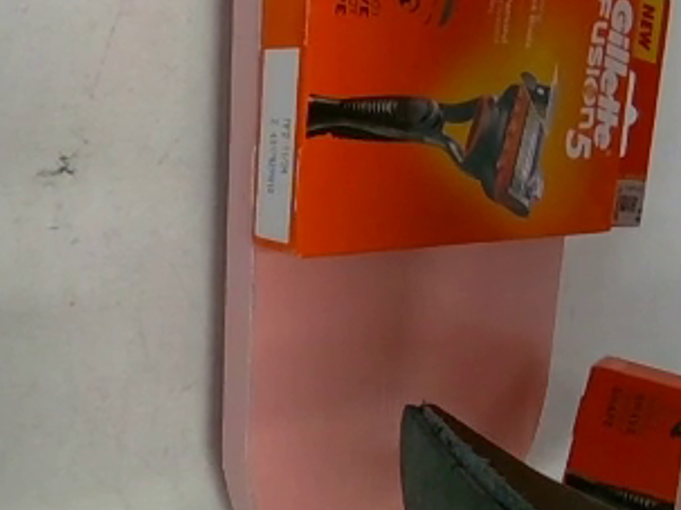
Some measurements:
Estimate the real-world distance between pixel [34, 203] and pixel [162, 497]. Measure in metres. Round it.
roughly 0.12 metres
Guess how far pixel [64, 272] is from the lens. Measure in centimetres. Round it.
roughly 28 centimetres
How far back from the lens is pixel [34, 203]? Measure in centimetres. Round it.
roughly 27 centimetres
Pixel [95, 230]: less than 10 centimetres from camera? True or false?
false
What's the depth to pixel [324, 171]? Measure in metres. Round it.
roughly 0.29 metres
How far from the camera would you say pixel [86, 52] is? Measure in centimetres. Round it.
roughly 28 centimetres
